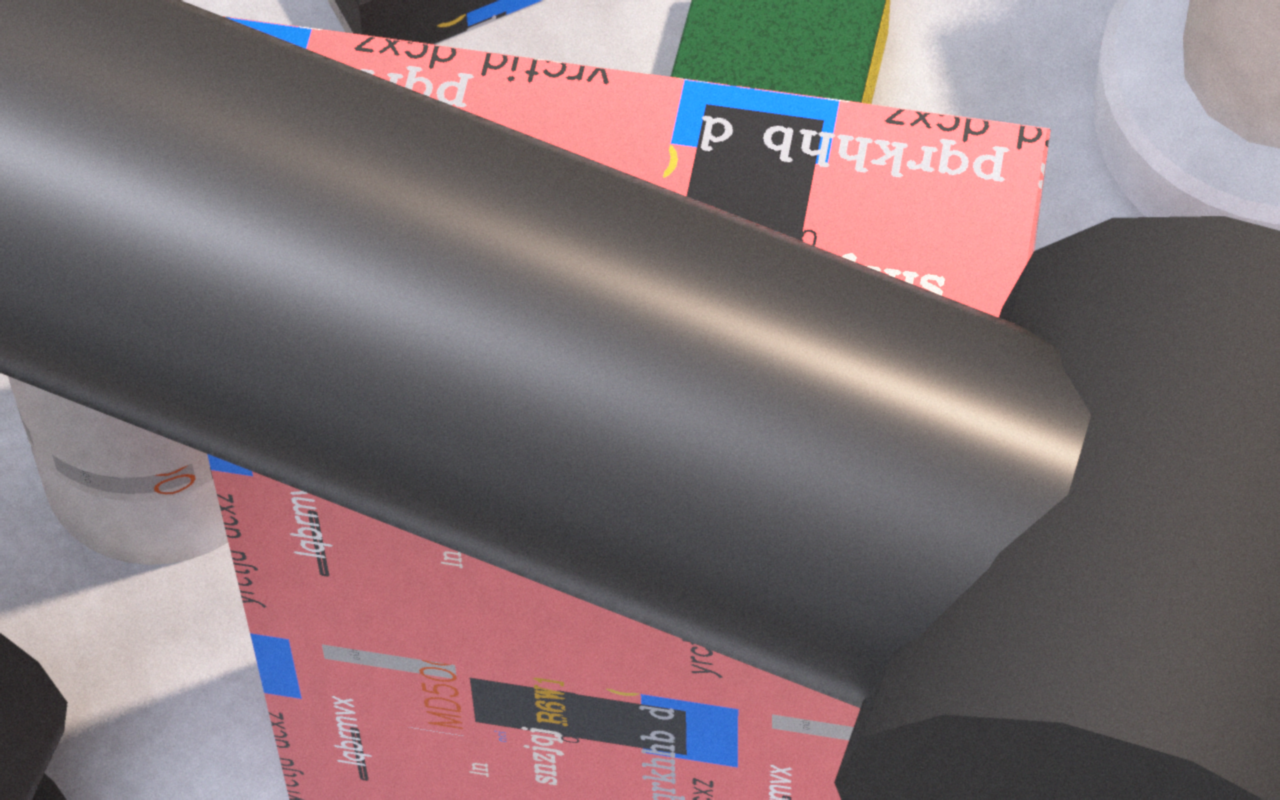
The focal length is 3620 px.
**Question:** How far off is the spot at (541, 542) from whoever took this picture (inches)? Number only.
**Answer:** 24.6

**Question:** Can you measure the spot at (218, 566) to the spot at (507, 574) (inches)? Number only.
**Answer:** 8.6

**Question:** How far from the spot at (541, 542) is the spot at (323, 216) (inches)? Number only.
**Answer:** 2.7

**Question:** ok so the spot at (1000, 779) and the spot at (507, 574), which one is further away from the camera in this shot
**Answer:** spot at (507, 574)

**Question:** Any idea how far the spot at (308, 274) is from the spot at (145, 470) (inches)? Number only.
**Answer:** 18.9

